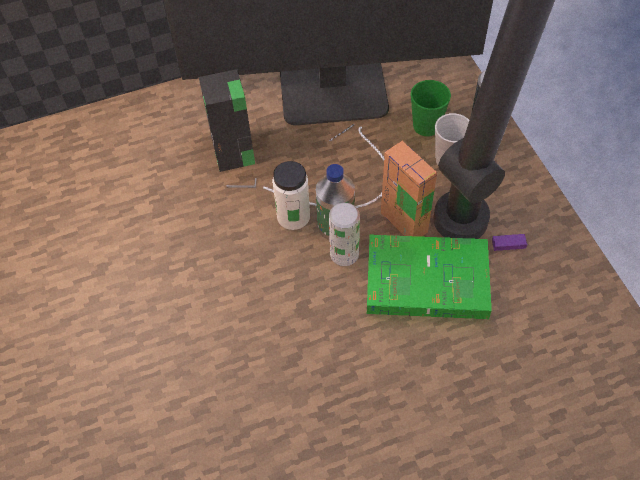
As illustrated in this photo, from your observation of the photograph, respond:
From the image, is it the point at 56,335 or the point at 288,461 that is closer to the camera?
the point at 288,461

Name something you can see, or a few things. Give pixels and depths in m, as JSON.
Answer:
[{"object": "box", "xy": [228, 119], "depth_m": 1.489}, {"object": "book", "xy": [429, 277], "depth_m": 1.429}]

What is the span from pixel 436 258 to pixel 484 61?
1.373 meters

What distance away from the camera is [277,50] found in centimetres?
159.5

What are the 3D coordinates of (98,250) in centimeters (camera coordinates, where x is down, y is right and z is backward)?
(2.0, -41.6, -151.6)

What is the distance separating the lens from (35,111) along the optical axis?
1.957 metres

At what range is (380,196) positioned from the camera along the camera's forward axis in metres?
1.561

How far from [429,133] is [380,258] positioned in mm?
328

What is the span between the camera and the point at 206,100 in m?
1.448

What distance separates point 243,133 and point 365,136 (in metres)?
0.265

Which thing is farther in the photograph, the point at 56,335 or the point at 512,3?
the point at 56,335

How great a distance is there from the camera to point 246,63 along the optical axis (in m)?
1.617

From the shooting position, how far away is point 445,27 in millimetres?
1584

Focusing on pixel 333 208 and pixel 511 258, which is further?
pixel 511 258

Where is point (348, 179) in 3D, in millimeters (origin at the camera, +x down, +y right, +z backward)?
(-107, 50, -1423)

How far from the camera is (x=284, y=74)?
173.4 centimetres

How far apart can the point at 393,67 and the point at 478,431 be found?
82.0 cm

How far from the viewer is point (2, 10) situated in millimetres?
1705
